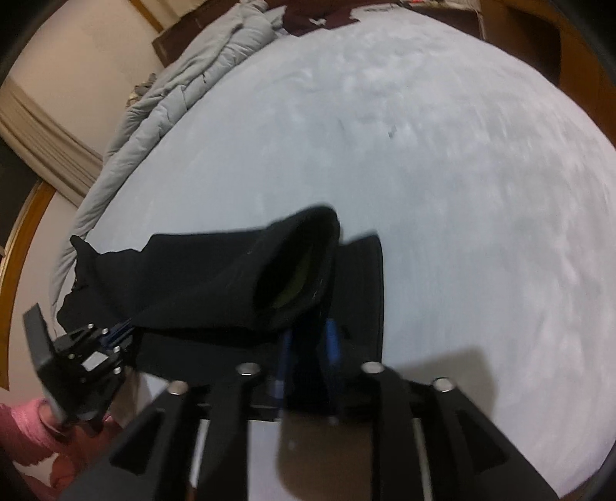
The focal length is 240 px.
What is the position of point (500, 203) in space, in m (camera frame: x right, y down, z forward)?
(0.139, -0.044, 0.125)

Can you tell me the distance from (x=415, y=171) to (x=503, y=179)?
7.6 centimetres

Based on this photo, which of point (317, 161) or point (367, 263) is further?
point (317, 161)

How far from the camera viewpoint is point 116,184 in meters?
0.71

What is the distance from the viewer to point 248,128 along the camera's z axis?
14.51 inches

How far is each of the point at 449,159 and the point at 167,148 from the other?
0.81 m

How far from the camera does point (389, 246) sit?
0.517 feet

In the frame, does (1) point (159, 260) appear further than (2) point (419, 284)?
Yes

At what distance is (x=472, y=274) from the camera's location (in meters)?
0.12

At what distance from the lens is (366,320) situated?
0.14 meters

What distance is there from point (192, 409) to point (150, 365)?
209mm

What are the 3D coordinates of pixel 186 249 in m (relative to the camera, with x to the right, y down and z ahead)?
(-0.136, -0.017, 0.243)

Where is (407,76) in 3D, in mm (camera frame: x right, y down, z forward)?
(140, -262, 231)

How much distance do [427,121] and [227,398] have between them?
259 millimetres

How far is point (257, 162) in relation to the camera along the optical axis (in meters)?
0.28

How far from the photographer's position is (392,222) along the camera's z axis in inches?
6.39

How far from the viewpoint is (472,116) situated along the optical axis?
15.7 cm

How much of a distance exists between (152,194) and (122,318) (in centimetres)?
34.7

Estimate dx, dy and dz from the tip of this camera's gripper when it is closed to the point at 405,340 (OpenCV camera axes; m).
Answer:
(0.058, 0.010, 0.001)

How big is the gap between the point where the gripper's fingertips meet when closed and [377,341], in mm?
42

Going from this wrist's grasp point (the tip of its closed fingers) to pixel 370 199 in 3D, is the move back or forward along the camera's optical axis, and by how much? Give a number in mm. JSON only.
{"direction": "forward", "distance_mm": 48}

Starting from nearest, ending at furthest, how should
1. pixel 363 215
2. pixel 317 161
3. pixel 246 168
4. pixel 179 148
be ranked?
1. pixel 363 215
2. pixel 317 161
3. pixel 246 168
4. pixel 179 148

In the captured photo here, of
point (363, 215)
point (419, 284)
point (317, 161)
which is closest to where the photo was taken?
point (419, 284)

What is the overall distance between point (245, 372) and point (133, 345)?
253 mm

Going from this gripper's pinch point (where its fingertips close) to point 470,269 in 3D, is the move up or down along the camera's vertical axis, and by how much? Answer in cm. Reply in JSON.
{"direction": "up", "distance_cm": 3.3}

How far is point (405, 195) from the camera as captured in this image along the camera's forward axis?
0.541ft

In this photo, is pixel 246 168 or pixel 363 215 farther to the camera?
pixel 246 168
